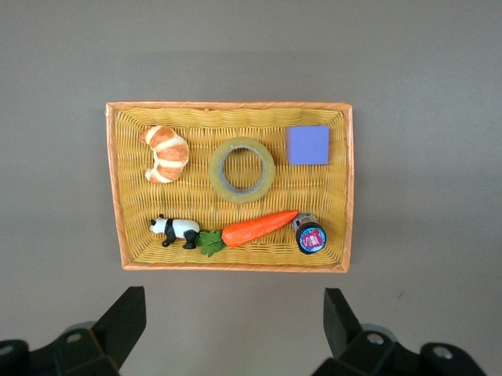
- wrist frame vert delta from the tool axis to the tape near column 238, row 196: Up by 2.3 cm
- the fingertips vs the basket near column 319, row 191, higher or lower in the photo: Lower
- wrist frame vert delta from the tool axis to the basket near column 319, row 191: Up by 2.7 cm
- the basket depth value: 55.5 cm
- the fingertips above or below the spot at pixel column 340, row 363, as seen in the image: Above
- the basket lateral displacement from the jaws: Right by 13.0 cm
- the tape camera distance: 51.2 cm
